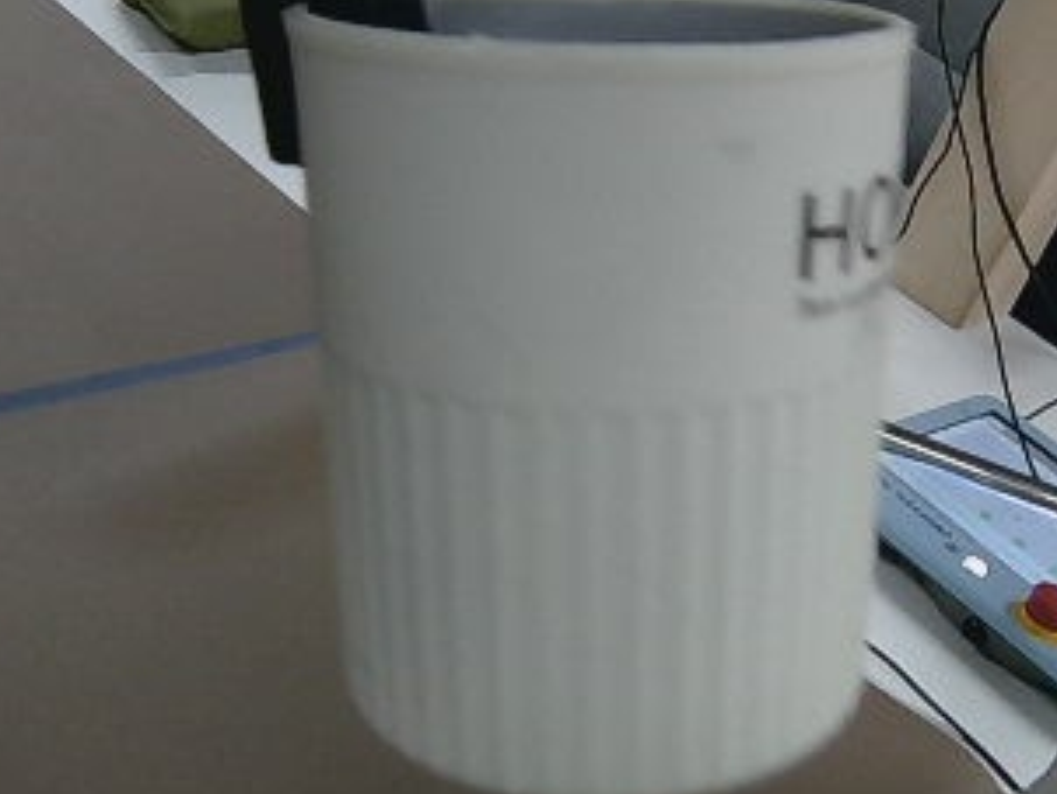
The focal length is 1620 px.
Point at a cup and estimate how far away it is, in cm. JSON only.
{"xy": [607, 211], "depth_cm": 22.8}
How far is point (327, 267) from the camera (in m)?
0.25
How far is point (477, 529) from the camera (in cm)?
24.5
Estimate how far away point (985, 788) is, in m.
0.65
